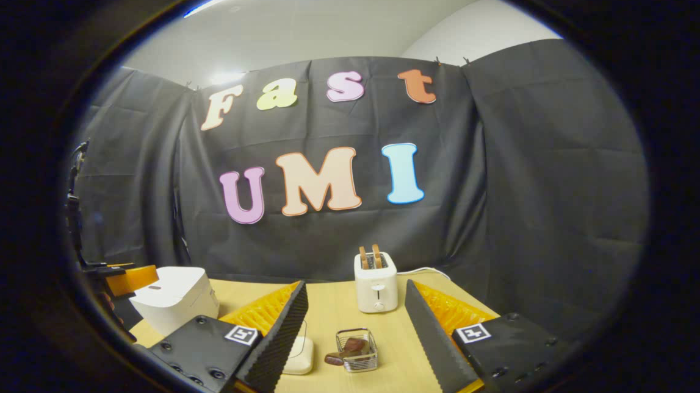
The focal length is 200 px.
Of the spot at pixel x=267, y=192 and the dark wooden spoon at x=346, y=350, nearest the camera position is the dark wooden spoon at x=346, y=350.
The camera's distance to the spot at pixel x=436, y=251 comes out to 81.9 cm.
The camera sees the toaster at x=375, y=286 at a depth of 49.6 cm.
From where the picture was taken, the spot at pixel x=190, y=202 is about 83.7 cm away.
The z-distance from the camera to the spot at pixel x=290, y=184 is 87.3 cm.
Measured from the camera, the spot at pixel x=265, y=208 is 86.9 cm away.
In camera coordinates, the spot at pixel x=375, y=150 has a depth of 88.9 cm.
